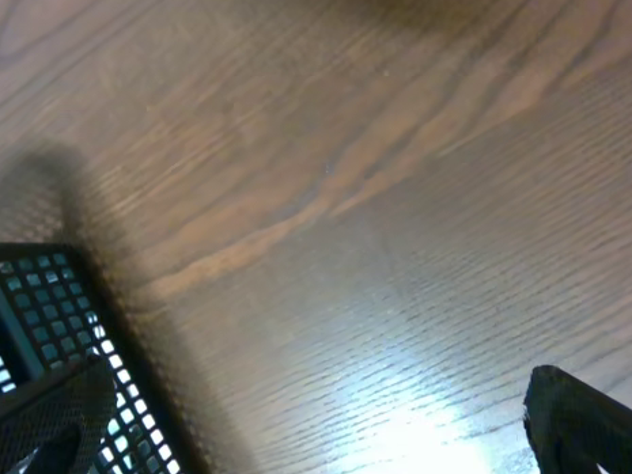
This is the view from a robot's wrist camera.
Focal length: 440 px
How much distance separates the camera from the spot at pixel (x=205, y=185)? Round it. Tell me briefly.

The range from the camera to the spot at pixel (x=205, y=185) is 31 cm.

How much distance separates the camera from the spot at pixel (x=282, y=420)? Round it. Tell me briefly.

The range from the camera to the spot at pixel (x=282, y=420) is 31 cm.

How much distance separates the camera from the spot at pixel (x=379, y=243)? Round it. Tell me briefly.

The range from the camera to the spot at pixel (x=379, y=243) is 28 cm.

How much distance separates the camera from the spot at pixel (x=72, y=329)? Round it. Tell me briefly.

The range from the camera to the spot at pixel (x=72, y=329) is 30 cm.

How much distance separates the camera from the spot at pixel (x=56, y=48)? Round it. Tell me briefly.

The range from the camera to the spot at pixel (x=56, y=48) is 33 cm.

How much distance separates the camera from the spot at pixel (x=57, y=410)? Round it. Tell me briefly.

The range from the camera to the spot at pixel (x=57, y=410) is 8 cm.

